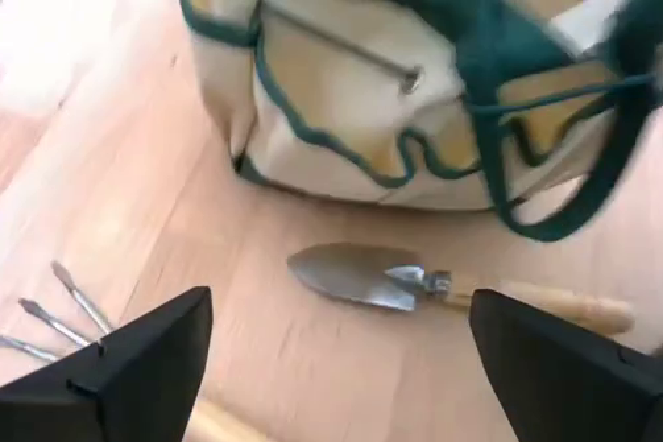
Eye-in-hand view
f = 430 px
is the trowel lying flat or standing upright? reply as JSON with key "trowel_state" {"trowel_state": "lying flat"}
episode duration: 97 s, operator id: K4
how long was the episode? The episode lasted 97 s.
Is the wooden-handled trowel located at (440,285) inside 20 cm of the manipulator's finger tips? Answer in JSON. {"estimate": true}
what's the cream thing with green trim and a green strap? a fabric tote bag
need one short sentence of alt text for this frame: A gripper hovers over gardening tools and a bag on a light wood surface.
